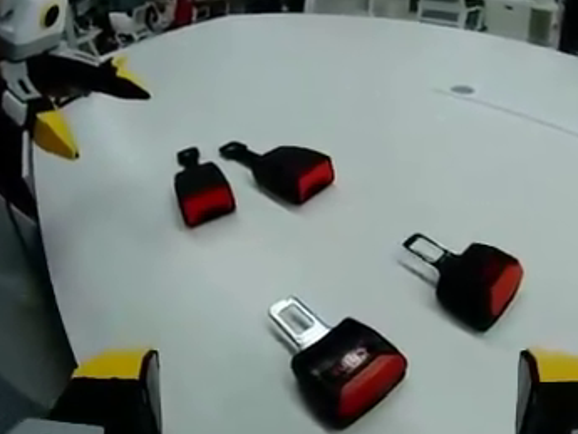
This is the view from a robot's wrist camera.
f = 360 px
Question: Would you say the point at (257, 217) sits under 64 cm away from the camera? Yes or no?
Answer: yes

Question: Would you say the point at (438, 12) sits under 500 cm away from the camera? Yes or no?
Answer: yes

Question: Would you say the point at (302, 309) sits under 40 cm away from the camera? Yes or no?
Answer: yes

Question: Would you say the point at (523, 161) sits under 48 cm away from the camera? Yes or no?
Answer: yes

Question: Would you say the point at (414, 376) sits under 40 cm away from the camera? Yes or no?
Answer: yes

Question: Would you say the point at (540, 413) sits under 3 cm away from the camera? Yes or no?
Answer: no

